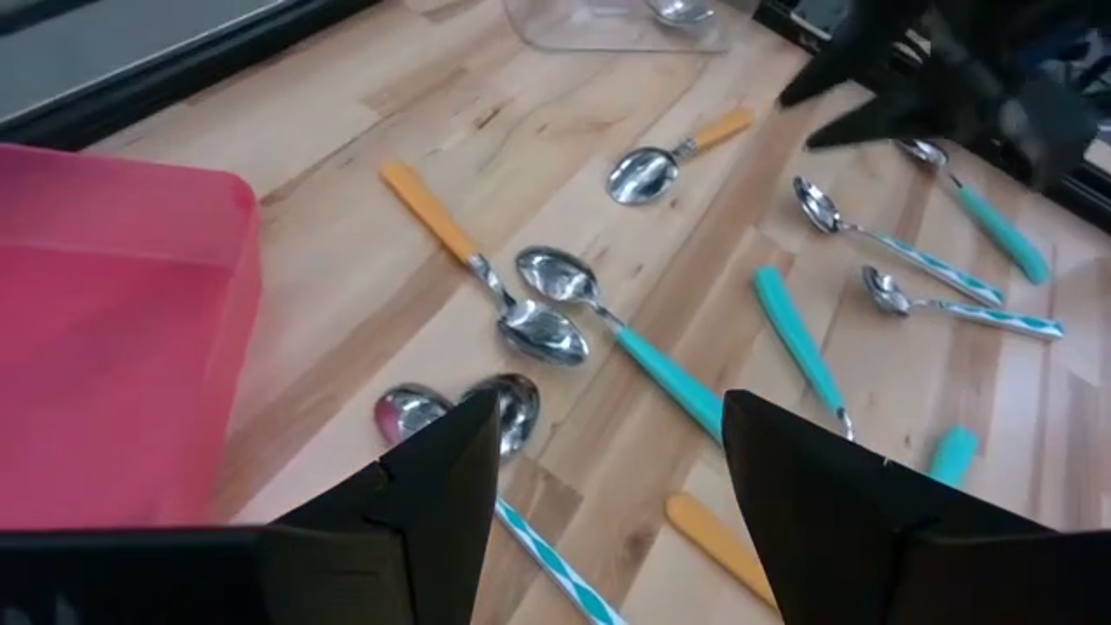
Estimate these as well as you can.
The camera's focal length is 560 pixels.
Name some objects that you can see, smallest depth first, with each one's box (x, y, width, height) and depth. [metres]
- pink plastic bin: [0, 146, 260, 384]; 0.295 m
- spoon with teal handle: [375, 373, 252, 252]; 0.299 m
- spoon with orange handle: [665, 493, 113, 115]; 0.309 m
- spoon with orange handle: [380, 161, 208, 205]; 0.331 m
- spoon with teal handle: [516, 247, 206, 197]; 0.368 m
- spoon with teal handle: [927, 425, 52, 63]; 0.369 m
- spoon with teal handle: [753, 266, 103, 175]; 0.398 m
- spoon with teal handle: [863, 266, 201, 74]; 0.426 m
- spoon with orange handle: [606, 108, 149, 97]; 0.440 m
- spoon with teal handle: [793, 177, 210, 130]; 0.456 m

